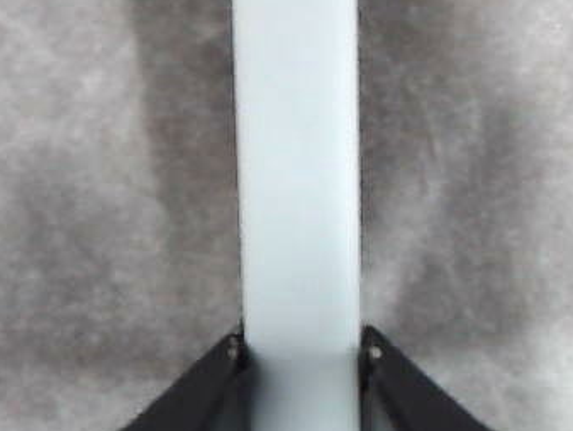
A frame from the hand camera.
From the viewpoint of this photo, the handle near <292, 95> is 11.2 centimeters away.
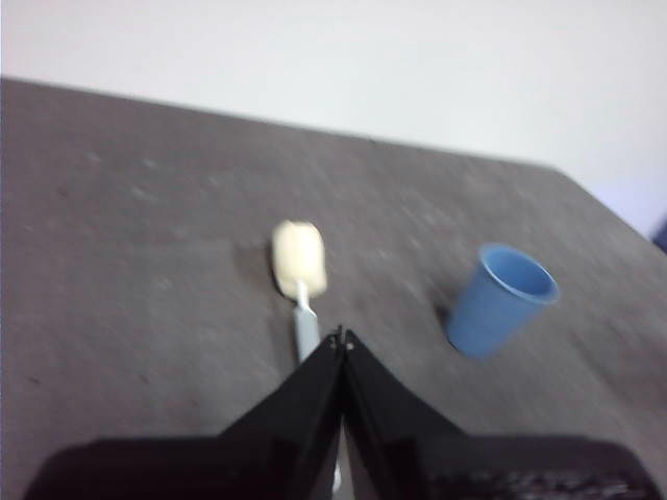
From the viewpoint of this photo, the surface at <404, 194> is 78.5 centimeters away.
